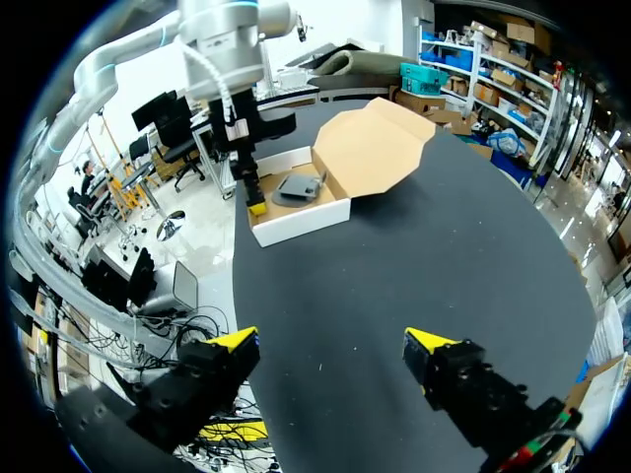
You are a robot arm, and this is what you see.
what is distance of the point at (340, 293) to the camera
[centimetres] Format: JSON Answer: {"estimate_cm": 25.2}
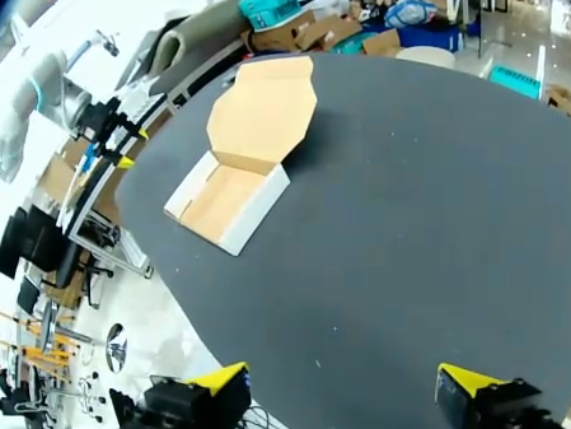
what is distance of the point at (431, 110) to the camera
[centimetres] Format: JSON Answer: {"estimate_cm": 39.3}
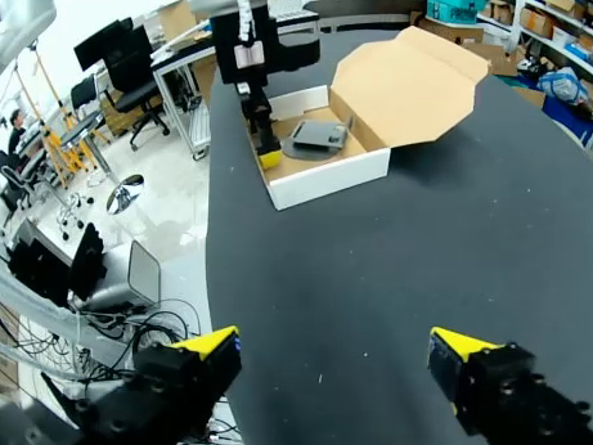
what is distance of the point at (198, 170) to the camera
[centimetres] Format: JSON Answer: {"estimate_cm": 166.2}
